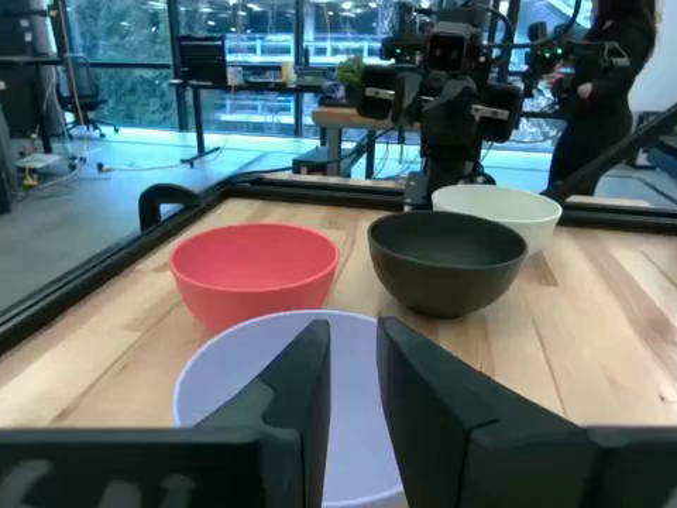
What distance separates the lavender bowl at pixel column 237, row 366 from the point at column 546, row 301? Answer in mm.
353 millimetres.
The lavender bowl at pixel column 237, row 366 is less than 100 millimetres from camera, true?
No.
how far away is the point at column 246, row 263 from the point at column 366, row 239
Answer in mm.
209 millimetres.
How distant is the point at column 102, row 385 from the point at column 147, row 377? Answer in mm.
33 millimetres.
